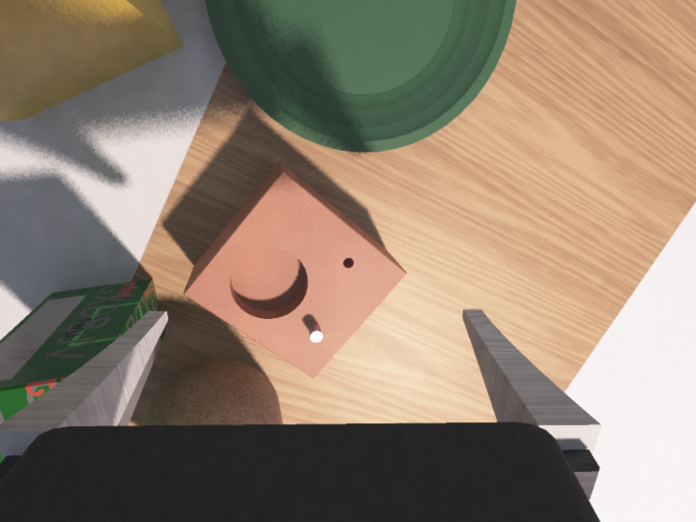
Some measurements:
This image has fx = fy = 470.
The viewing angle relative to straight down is 21°.
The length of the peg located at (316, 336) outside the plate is 0.008 meters.
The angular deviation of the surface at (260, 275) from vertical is 90°.
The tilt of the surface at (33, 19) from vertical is 0°.
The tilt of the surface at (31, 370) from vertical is 0°.
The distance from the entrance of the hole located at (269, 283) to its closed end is 0.009 meters.
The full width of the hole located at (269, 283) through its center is 0.033 meters.
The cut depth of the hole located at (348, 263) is 0.005 meters.
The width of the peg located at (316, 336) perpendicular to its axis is 0.005 meters.
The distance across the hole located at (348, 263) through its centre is 0.005 meters.
